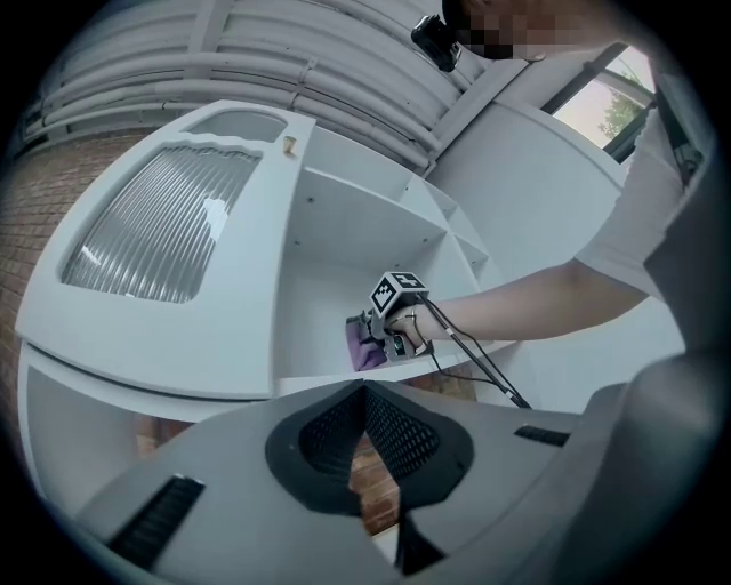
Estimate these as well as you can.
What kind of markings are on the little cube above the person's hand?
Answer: It has black and white square patterns like coded markers.
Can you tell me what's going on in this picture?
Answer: A person in a light short-sleeved top reaches into an open white cabinet with a handheld device that has something purple at its end, seen past a gripper in the foreground.
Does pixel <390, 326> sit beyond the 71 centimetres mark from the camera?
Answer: No.
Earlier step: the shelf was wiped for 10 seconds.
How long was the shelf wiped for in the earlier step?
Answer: 10 seconds
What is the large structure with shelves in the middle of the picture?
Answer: A white cabinet
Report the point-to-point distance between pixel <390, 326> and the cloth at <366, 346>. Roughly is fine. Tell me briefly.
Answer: Close to 11 centimetres.
